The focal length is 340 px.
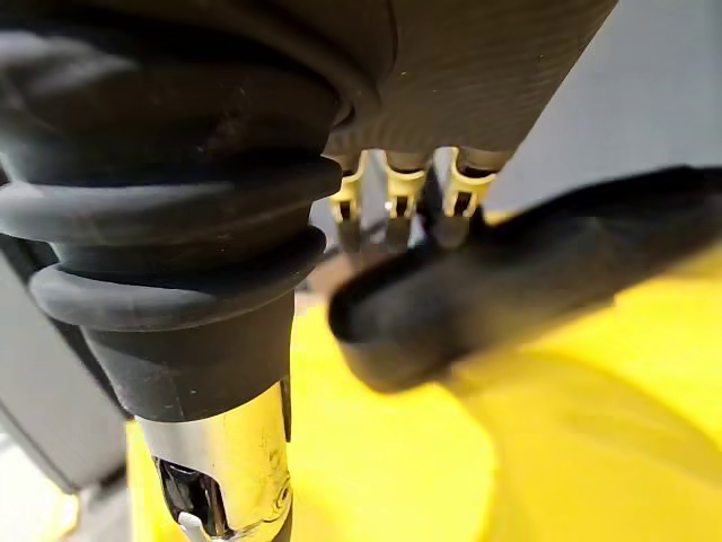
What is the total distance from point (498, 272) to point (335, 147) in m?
0.15

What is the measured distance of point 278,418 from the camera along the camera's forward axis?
3.29 inches

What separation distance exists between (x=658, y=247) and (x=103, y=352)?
0.27 meters

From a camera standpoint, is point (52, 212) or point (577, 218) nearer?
point (52, 212)

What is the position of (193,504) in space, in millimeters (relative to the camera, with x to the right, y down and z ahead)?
(-40, 55, 85)

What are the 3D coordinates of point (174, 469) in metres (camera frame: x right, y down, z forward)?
(-0.044, 0.045, 0.083)

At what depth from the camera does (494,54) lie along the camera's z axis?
63 millimetres

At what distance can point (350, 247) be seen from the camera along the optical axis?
18.3 centimetres

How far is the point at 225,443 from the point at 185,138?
6.7cm

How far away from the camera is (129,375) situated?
7.0 cm

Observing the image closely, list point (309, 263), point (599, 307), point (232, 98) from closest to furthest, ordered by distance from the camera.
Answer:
point (232, 98)
point (309, 263)
point (599, 307)

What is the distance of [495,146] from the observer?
0.10 m

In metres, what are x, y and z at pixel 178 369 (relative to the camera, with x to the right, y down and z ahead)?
(-0.035, 0.017, 0.069)

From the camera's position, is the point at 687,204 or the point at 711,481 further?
the point at 687,204

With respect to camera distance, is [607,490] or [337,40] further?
[607,490]

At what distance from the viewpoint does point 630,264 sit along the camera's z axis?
202 millimetres

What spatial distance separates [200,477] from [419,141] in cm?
10.3

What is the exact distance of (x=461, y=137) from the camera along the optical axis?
9.1 cm

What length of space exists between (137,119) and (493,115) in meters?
0.07

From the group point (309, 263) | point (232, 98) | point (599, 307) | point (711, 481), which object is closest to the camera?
point (232, 98)

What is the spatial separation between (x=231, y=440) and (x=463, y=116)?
0.10 metres

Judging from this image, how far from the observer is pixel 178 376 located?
0.227 ft

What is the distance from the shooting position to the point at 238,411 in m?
0.08
